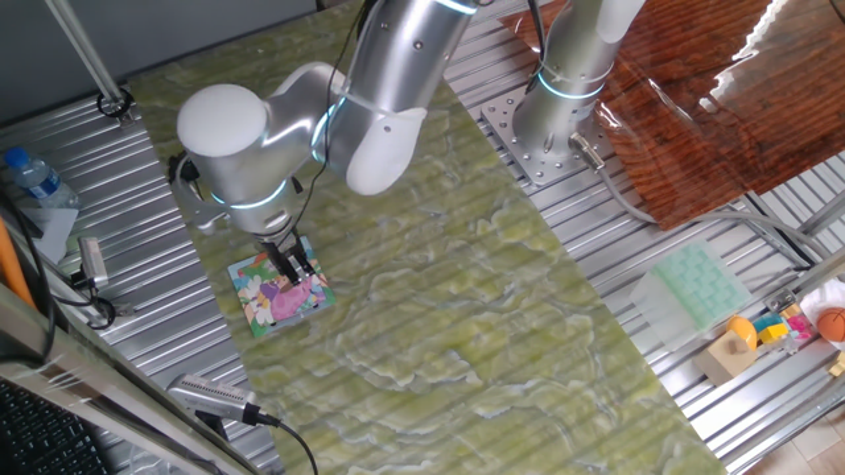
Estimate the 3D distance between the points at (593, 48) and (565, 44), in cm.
4.6
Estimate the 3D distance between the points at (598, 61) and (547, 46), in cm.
9.5
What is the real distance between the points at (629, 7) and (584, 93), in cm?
19.2
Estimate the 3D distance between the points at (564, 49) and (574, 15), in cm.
6.6
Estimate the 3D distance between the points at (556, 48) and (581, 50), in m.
0.048
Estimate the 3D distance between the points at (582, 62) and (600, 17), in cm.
10.2
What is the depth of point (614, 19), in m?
0.912
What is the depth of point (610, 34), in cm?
95.5
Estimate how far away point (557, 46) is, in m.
1.018
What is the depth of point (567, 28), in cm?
98.3
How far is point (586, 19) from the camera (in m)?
0.939
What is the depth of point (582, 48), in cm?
98.6
